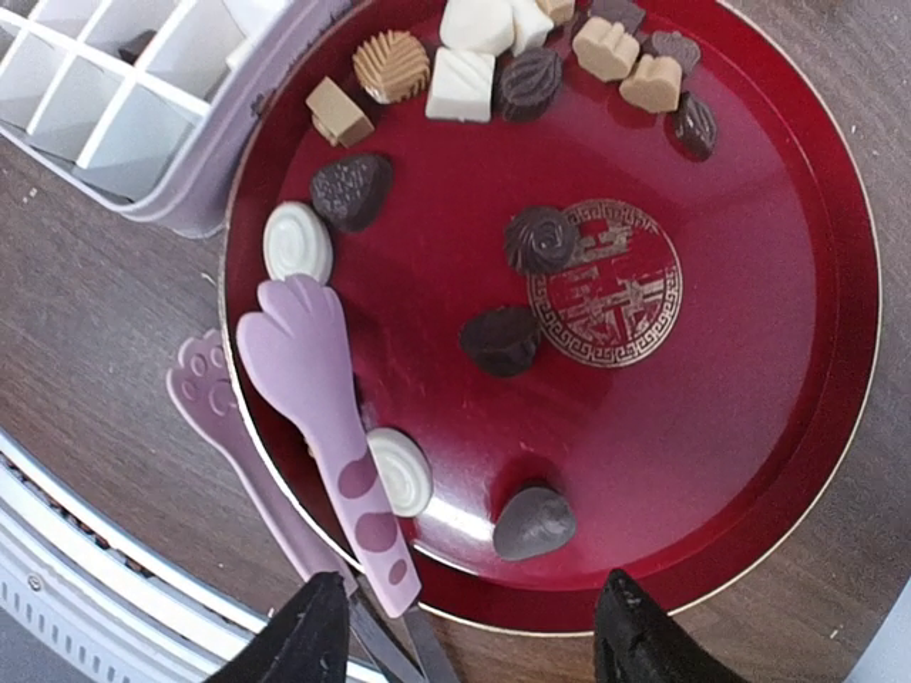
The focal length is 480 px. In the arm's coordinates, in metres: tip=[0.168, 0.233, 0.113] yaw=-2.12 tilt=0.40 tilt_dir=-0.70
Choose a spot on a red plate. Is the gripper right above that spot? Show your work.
Red plate: at (688, 404)
Going straight down, the gripper lands at: (454, 467)
Offset right in the picture ≈ 0.106 m
Offset up in the picture ≈ 0.020 m
Picture right, in the arm's axes = (cos(yaw), sin(yaw)) = (cos(-2.12), sin(-2.12)) = (-0.522, -0.853)
Picture up, in the arm's axes = (-sin(yaw), cos(yaw)) = (0.853, -0.522)
Move = offset right × picture right + offset up × picture up = 0.106 × (-0.522, -0.853) + 0.020 × (0.853, -0.522) = (-0.038, -0.101) m
New position = tip + move = (0.168, 0.233) + (-0.038, -0.101) = (0.130, 0.132) m
Length of the move = √((-0.038)² + (-0.101)²) = 0.108 m
Lined up (within 0.02 m)? 0.108 ≥ 0.02, so no
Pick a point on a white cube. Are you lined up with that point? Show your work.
White cube: at (463, 74)
Going straight down, the gripper lands at: (454, 467)
Offset right in the picture ≈ 0.005 m
Offset up in the picture ≈ 0.156 m
Picture right, in the arm's axes = (cos(yaw), sin(yaw)) = (cos(-2.12), sin(-2.12)) = (-0.522, -0.853)
Picture up, in the arm's axes = (-sin(yaw), cos(yaw)) = (0.853, -0.522)
Move = offset right × picture right + offset up × picture up = 0.005 × (-0.522, -0.853) + 0.156 × (0.853, -0.522) = (0.130, -0.086) m
New position = tip + move = (0.168, 0.233) + (0.130, -0.086) = (0.298, 0.147) m
Length of the move = √(0.130² + (-0.086)²) = 0.156 m
Lined up (within 0.02 m)? 0.156 ≥ 0.02, so no
